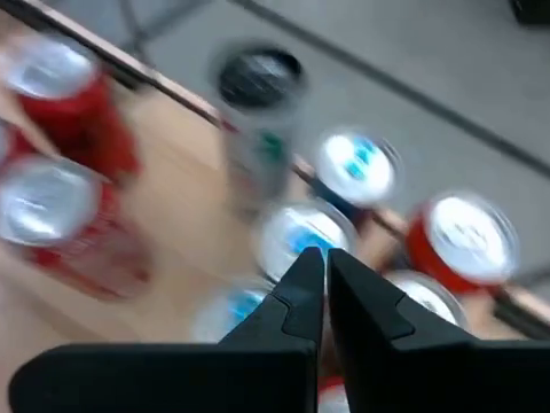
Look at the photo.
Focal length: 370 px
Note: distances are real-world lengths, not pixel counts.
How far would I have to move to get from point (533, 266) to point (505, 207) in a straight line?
Roughly 238 millimetres.
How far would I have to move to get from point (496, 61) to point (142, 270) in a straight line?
Roughly 1980 millimetres.
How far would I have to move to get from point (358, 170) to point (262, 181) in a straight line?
Roughly 76 millimetres.
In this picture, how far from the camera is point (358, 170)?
Roughly 218 millimetres.
